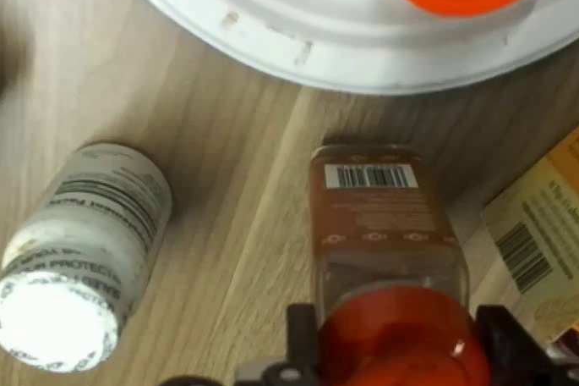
Counting sideways only, which of the orange-capped bottle @ (405, 370) or the white bottle @ (82, 249) sits farther from the right side of the frame?
Answer:
the white bottle
With image rows numbered from the top starting at zero, is the row number of the orange-capped bottle @ (405, 370) larger than that of the white bottle @ (82, 249)?
Answer:
yes
To give the white bottle @ (82, 249) more sideways clearance from the orange-capped bottle @ (405, 370), which way should the white bottle @ (82, 249) be slid in the image, left or right?
Answer:
left
